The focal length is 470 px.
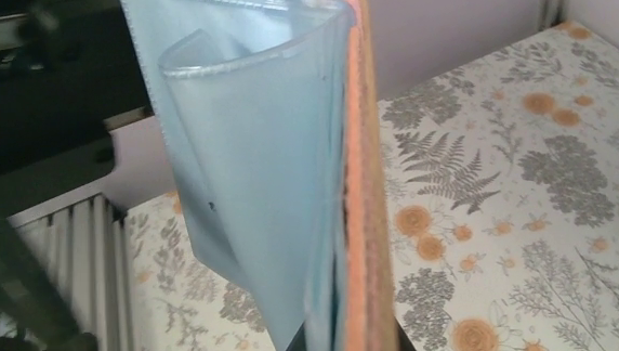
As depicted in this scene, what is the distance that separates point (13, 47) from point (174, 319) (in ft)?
1.45

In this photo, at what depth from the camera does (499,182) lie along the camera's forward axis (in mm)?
523

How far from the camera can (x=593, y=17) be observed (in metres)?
0.63

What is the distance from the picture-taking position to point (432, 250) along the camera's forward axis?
1.617 ft

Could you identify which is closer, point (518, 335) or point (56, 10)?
point (56, 10)

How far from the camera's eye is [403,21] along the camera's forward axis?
627 mm

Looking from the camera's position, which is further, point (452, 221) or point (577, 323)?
point (452, 221)

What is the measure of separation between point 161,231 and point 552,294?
46.2 centimetres

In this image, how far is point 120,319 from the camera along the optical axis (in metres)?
0.55

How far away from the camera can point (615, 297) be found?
413 mm

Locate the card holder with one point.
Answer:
[255, 166]

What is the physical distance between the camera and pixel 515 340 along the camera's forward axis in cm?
41.5

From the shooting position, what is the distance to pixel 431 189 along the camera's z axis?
54.2 centimetres

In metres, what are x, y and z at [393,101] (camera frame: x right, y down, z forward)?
(0.120, -0.105, 0.653)

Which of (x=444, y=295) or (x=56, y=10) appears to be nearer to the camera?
(x=56, y=10)

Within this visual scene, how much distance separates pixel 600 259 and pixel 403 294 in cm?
19.9

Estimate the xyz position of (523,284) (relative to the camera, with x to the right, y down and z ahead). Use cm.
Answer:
(21.2, 10.8, 44.4)

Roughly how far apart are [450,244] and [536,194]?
0.12 m
